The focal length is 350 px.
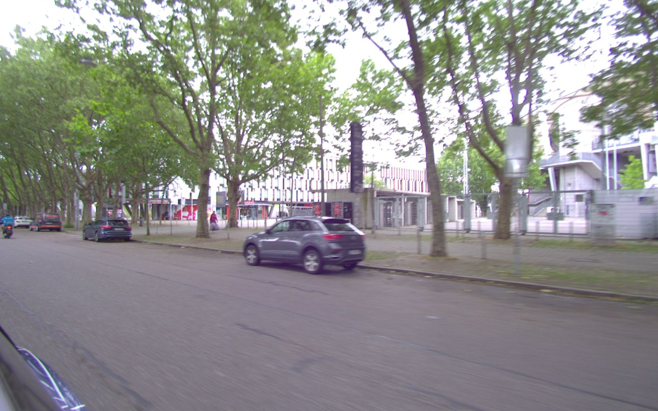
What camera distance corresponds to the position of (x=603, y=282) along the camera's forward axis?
7.38 meters

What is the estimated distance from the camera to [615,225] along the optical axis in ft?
43.6

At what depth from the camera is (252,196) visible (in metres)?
76.2

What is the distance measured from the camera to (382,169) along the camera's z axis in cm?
2382

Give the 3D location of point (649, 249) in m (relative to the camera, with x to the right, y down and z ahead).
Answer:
(11.18, 1.49, 12.27)

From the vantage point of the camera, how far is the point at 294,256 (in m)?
9.55

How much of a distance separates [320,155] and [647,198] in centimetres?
1939

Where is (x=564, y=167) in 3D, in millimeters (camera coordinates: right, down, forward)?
(45128, -7132, 67027)

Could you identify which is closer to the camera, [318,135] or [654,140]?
[318,135]

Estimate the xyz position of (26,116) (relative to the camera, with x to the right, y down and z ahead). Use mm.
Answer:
(-33438, -9589, 37932)

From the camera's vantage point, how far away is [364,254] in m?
9.58

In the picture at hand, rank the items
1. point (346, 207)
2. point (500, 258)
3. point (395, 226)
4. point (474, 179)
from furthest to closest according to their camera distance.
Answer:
point (474, 179) → point (395, 226) → point (346, 207) → point (500, 258)

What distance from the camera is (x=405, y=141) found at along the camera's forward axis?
2074cm

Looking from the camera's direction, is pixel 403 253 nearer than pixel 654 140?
Yes

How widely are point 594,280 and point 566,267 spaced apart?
168 cm

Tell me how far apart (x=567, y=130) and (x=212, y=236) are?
2773 inches

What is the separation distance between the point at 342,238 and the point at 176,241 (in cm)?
1391

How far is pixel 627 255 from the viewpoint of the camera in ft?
36.1

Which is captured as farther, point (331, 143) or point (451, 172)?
point (451, 172)

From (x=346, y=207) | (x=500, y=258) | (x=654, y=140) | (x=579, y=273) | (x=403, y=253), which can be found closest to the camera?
(x=579, y=273)

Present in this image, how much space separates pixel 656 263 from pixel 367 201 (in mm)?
19550

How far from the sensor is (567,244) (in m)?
14.2

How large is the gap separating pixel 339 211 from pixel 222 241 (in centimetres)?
1118
